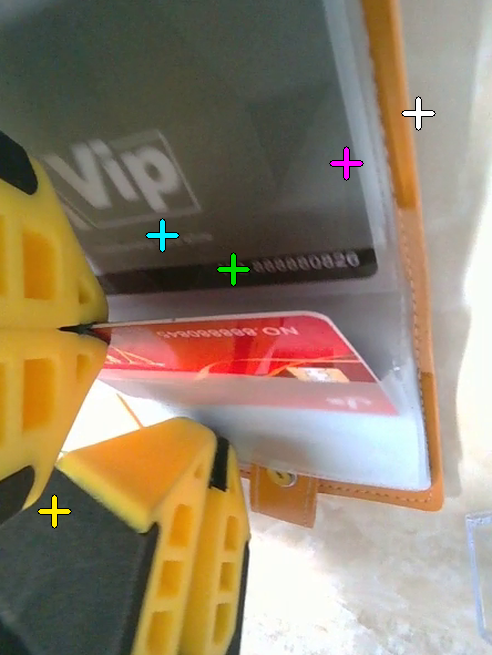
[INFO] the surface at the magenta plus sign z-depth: 0.071 m.
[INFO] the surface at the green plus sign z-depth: 0.094 m.
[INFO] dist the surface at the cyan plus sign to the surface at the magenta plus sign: 0.041 m.
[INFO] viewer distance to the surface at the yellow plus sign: 0.106 m.
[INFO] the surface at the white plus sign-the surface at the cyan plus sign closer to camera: The surface at the white plus sign.
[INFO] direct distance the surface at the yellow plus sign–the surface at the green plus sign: 0.074 m.
